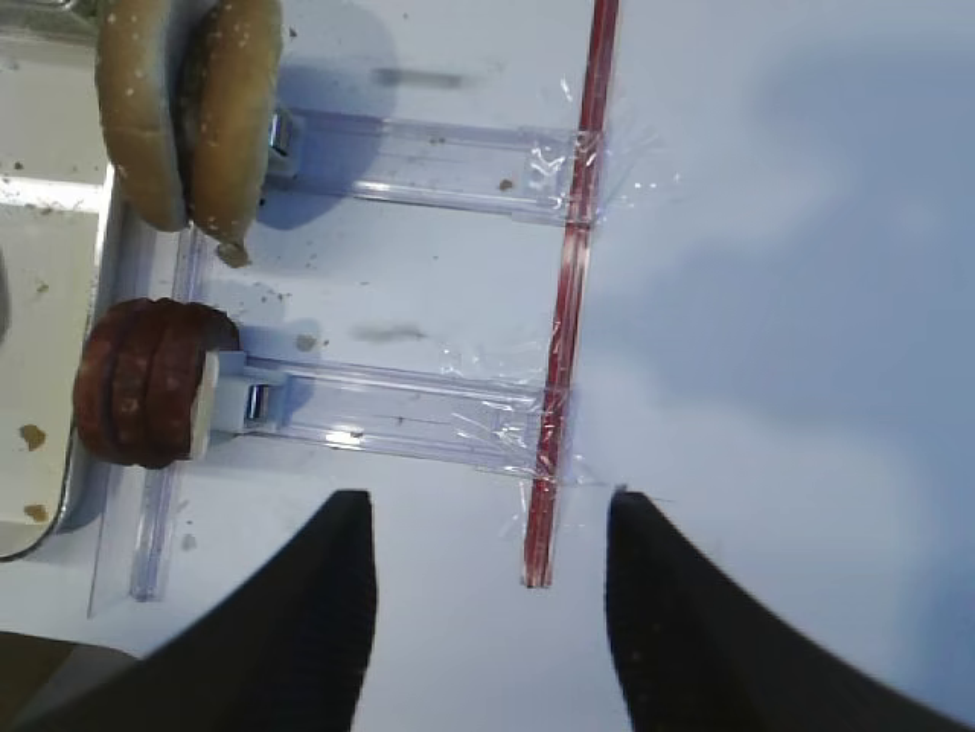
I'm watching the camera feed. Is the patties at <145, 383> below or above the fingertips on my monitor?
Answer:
Above.
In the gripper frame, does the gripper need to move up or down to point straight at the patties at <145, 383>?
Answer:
Down.
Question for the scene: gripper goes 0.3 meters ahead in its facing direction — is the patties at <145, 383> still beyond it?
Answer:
No.
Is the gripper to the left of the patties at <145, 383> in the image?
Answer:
No.
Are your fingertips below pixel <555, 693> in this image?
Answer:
No.
